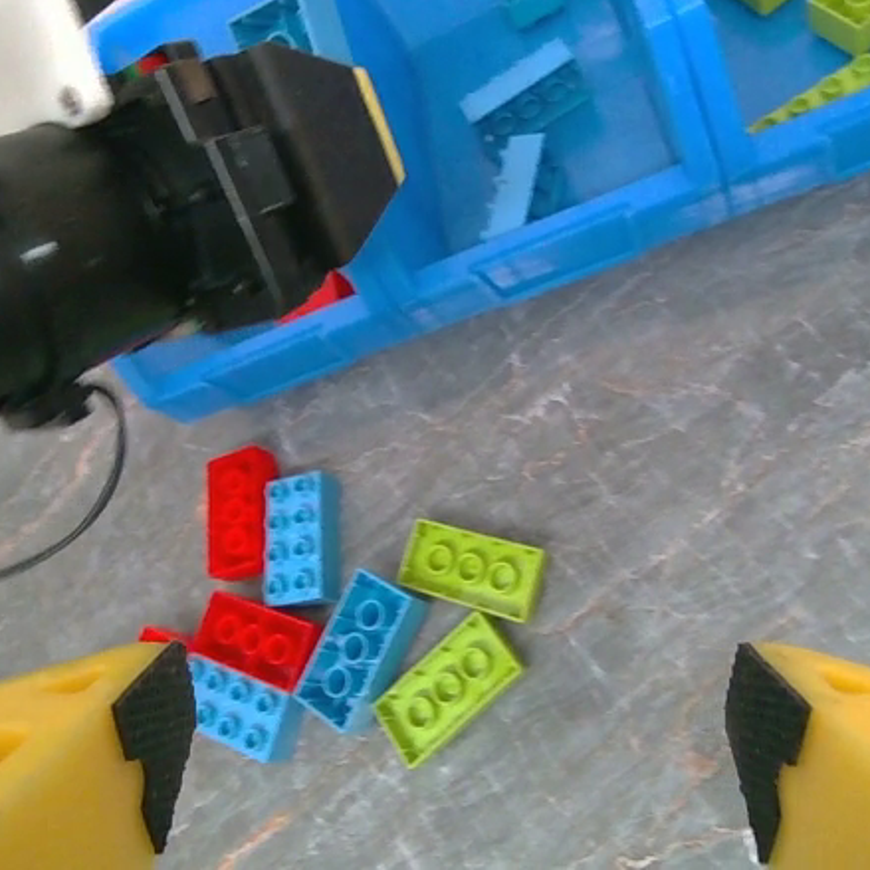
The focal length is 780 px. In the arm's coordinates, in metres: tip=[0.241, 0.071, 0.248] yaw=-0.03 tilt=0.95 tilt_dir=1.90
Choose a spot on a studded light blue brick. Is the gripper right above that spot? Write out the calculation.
Studded light blue brick: at (375, 623)
Spot straight below the gripper: (736, 709)
Offset right in the picture ≈ -0.151 m
Offset up in the picture ≈ 0.038 m
Picture right, in the arm's axes = (cos(yaw), sin(yaw)) = (cos(-0.03), sin(-0.03)) = (1.000, -0.030)
Picture up, in the arm's axes = (-sin(yaw), cos(yaw)) = (0.030, 1.000)
Move = offset right × picture right + offset up × picture up = -0.151 × (1.000, -0.030) + 0.038 × (0.030, 1.000) = (-0.150, 0.043) m
Target = tip + move = (0.241, 0.071) + (-0.150, 0.043) = (0.091, 0.114) m
Distance to move = √((-0.150)² + 0.043²) = 0.156 m
Lined up (within 0.02 m)? 0.156 ≥ 0.02, so no
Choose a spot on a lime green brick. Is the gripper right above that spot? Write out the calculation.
Lime green brick: at (490, 573)
Spot straight below the gripper: (736, 709)
Offset right in the picture ≈ -0.094 m
Offset up in the picture ≈ 0.057 m
Picture right, in the arm's axes = (cos(yaw), sin(yaw)) = (cos(-0.03), sin(-0.03)) = (1.000, -0.030)
Picture up, in the arm's axes = (-sin(yaw), cos(yaw)) = (0.030, 1.000)
Move = offset right × picture right + offset up × picture up = -0.094 × (1.000, -0.030) + 0.057 × (0.030, 1.000) = (-0.092, 0.060) m
Target = tip + move = (0.241, 0.071) + (-0.092, 0.060) = (0.149, 0.131) m
Distance to move = √((-0.092)² + 0.060²) = 0.110 m
Lined up (within 0.02 m)? 0.110 ≥ 0.02, so no
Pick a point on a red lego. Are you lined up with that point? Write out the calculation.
Red lego: at (238, 478)
Spot straight below the gripper: (736, 709)
Offset right in the picture ≈ -0.232 m
Offset up in the picture ≈ 0.115 m
Picture right, in the arm's axes = (cos(yaw), sin(yaw)) = (cos(-0.03), sin(-0.03)) = (1.000, -0.030)
Picture up, in the arm's axes = (-sin(yaw), cos(yaw)) = (0.030, 1.000)
Move = offset right × picture right + offset up × picture up = -0.232 × (1.000, -0.030) + 0.115 × (0.030, 1.000) = (-0.229, 0.122) m
Target = tip + move = (0.241, 0.071) + (-0.229, 0.122) = (0.012, 0.193) m
Distance to move = √((-0.229)² + 0.122²) = 0.259 m
Lined up (within 0.02 m)? 0.259 ≥ 0.02, so no
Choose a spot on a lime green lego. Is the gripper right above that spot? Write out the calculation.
Lime green lego: at (472, 666)
Spot straight below the gripper: (736, 709)
Offset right in the picture ≈ -0.105 m
Offset up in the picture ≈ 0.019 m
Picture right, in the arm's axes = (cos(yaw), sin(yaw)) = (cos(-0.03), sin(-0.03)) = (1.000, -0.030)
Picture up, in the arm's axes = (-sin(yaw), cos(yaw)) = (0.030, 1.000)
Move = offset right × picture right + offset up × picture up = -0.105 × (1.000, -0.030) + 0.019 × (0.030, 1.000) = (-0.104, 0.022) m
Target = tip + move = (0.241, 0.071) + (-0.104, 0.022) = (0.137, 0.093) m
Distance to move = √((-0.104)² + 0.022²) = 0.106 m
Lined up (within 0.02 m)? 0.106 ≥ 0.02, so no
